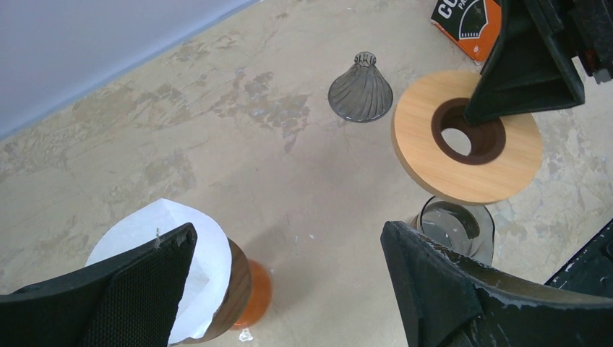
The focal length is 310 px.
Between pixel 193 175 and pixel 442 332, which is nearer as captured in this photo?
pixel 442 332

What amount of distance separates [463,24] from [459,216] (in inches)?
15.58

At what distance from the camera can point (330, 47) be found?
584mm

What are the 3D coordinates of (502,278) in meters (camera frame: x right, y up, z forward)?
(0.053, -0.028, 0.085)

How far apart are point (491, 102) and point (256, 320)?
35.2 cm

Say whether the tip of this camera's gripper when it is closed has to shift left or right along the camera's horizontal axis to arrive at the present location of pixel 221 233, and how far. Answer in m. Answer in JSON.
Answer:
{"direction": "left", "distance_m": 0.057}

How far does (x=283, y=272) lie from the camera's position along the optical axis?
421 millimetres

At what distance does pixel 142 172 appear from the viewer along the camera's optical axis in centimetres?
49.9

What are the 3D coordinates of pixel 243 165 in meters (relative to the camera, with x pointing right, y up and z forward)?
(-0.106, 0.018, 0.493)

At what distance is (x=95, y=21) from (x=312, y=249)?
536mm

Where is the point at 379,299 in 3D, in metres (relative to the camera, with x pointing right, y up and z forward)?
(0.088, -0.159, 0.399)

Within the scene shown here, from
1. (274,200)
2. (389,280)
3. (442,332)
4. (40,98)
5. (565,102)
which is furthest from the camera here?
(40,98)

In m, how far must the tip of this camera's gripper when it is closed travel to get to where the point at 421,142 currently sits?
0.143

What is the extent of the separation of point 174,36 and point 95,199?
35.5 centimetres

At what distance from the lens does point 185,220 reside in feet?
0.758

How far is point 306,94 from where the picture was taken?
54.2cm

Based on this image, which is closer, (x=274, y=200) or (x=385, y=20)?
(x=274, y=200)

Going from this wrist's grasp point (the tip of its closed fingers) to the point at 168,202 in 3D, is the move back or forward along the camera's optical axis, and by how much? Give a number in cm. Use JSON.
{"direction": "forward", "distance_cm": 9.0}

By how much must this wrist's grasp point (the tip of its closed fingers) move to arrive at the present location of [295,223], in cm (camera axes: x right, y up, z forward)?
(-1.5, -4.3, 30.0)

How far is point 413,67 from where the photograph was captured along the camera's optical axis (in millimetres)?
551

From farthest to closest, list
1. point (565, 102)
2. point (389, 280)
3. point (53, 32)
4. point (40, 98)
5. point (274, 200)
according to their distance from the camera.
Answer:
point (40, 98), point (53, 32), point (274, 200), point (389, 280), point (565, 102)

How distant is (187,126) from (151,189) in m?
0.122

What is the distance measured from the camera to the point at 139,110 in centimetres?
55.1

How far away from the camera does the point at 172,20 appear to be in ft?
2.001

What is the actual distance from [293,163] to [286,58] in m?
0.221

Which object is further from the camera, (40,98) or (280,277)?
(40,98)

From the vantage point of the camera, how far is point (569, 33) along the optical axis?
184mm
